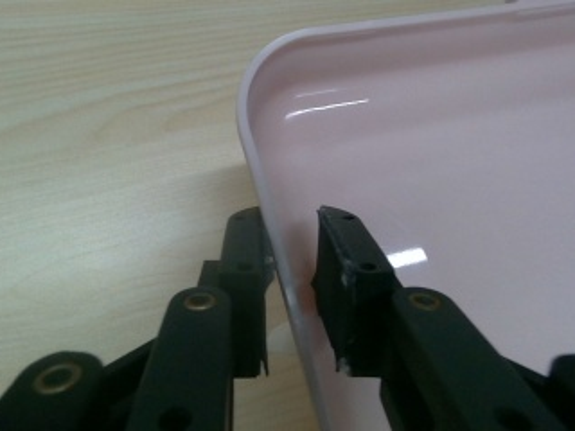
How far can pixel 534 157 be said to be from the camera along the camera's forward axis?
0.584 ft

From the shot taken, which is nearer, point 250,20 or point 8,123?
point 8,123

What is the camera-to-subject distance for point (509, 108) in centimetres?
17.7

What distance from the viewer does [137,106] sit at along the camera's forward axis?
0.187 metres

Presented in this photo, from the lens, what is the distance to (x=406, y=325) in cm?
6.8

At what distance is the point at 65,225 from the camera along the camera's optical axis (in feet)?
0.567

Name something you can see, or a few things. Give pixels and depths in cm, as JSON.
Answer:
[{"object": "lid", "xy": [455, 162], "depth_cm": 17.1}]

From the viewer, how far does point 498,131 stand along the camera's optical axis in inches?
6.91

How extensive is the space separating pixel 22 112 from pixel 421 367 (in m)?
0.196

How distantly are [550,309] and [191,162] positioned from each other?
0.557ft

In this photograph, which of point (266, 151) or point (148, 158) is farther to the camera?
point (148, 158)

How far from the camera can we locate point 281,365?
0.633 feet

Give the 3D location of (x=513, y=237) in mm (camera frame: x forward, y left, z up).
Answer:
(171, -94, -9)

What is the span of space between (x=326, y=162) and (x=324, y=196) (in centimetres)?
1.5

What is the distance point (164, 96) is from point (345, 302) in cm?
15.4

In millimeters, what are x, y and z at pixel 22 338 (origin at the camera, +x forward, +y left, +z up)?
(163, 118, -55)

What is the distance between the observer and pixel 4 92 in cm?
17.1

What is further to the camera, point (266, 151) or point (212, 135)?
point (212, 135)
